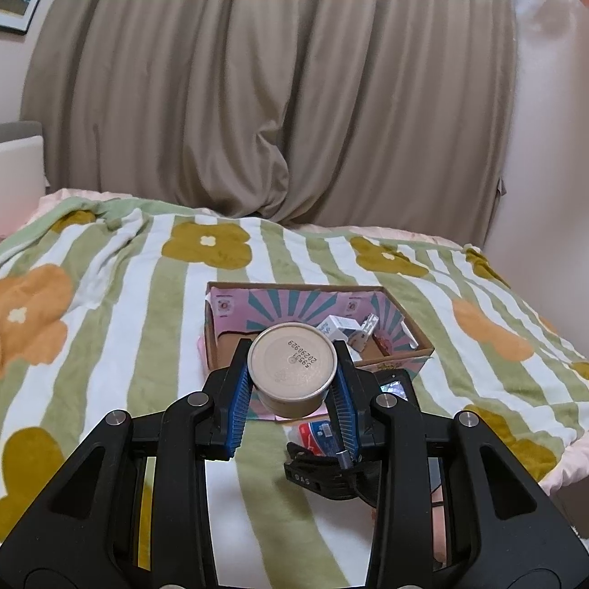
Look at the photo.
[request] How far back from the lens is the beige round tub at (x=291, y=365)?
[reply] 9.9 cm
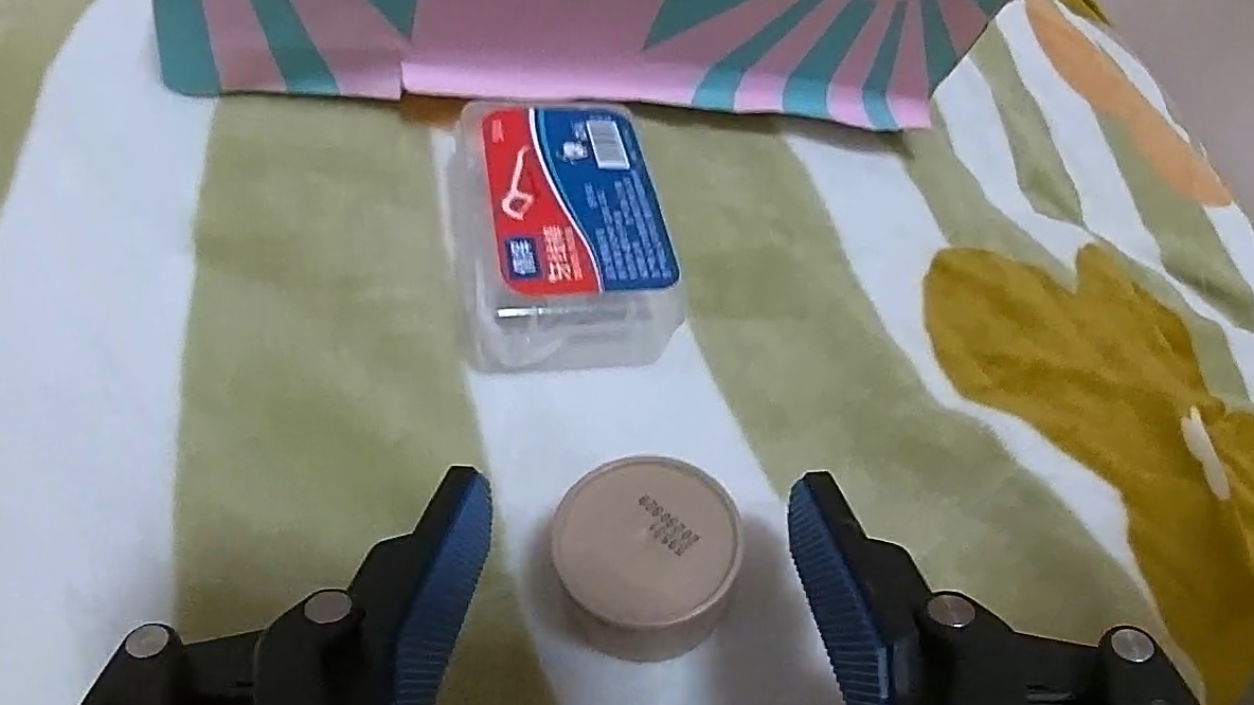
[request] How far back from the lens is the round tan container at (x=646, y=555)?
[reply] 10.7 cm
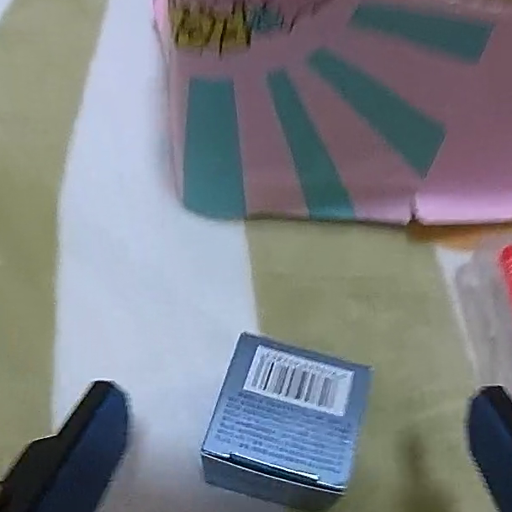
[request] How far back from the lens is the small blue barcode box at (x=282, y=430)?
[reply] 12.2 cm
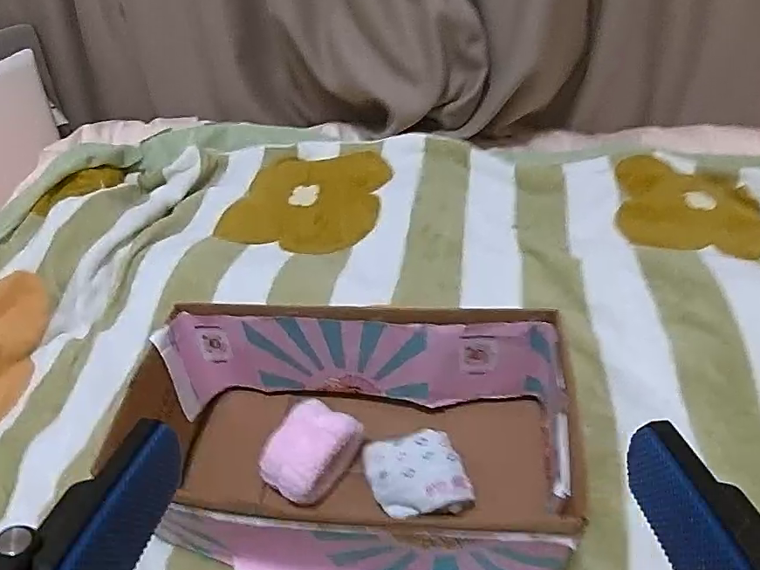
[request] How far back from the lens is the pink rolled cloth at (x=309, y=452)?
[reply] 37.8 cm
